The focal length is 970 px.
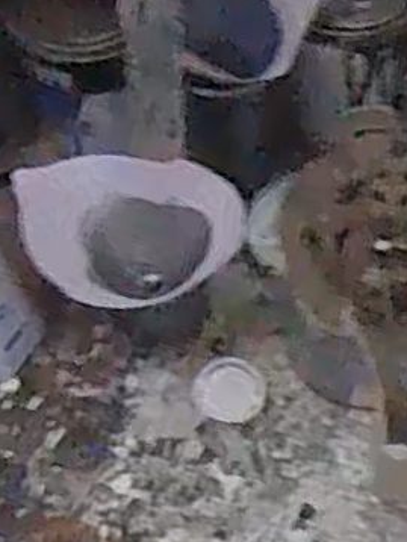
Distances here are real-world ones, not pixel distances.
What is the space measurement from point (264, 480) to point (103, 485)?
0.325ft

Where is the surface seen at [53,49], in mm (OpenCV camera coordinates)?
(-94, -141, 637)

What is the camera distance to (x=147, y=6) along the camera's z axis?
1.813ft

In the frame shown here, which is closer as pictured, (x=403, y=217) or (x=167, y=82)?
(x=403, y=217)

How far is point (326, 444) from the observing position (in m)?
0.598

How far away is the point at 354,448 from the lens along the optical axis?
0.590 m

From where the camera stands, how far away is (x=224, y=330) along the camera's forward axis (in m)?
0.645

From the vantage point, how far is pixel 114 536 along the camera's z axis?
0.590 meters

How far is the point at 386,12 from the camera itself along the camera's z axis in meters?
0.604

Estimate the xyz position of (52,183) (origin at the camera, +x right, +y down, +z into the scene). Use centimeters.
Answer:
(-8.6, -5.0, 57.5)

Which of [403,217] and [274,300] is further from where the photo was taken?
[274,300]

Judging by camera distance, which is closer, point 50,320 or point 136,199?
point 136,199

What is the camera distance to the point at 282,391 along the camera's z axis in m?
0.621

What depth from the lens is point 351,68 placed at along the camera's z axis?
2.014 ft

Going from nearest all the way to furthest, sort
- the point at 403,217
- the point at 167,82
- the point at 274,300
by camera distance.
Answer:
1. the point at 403,217
2. the point at 167,82
3. the point at 274,300

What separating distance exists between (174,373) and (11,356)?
0.105m

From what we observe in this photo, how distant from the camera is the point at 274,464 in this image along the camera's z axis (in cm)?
60.1

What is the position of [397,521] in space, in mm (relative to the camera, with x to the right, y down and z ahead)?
(115, 149, 566)

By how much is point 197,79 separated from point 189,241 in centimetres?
9.8

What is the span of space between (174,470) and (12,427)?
0.109m

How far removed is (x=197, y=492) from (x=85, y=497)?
69mm

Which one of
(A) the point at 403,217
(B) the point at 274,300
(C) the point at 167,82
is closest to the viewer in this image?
(A) the point at 403,217

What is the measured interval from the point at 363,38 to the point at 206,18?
0.108 meters
